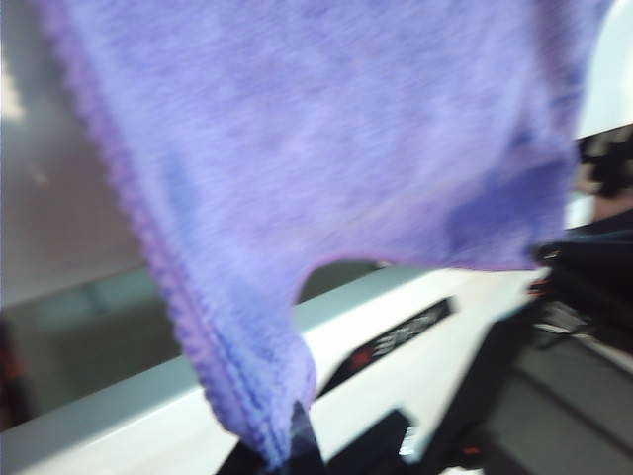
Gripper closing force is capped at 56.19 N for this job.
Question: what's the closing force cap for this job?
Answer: The closing force cap is 56.19 N.

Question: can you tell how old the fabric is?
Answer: No, the photo doesn't show how old the fabric is.

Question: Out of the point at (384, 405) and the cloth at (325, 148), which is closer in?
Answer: the cloth at (325, 148)

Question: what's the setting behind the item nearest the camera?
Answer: It looks like a blurry indoor space with white surfaces or frames and some dark equipment.

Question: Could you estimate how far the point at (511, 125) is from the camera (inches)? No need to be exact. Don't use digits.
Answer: ten inches

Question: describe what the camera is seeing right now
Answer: A purple cloth with a trimmed edge hangs close to the camera, in front of blurry white surfaces, a black label with light lettering and some dark equipment.

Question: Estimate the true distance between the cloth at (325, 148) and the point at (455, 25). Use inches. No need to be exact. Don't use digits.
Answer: three inches

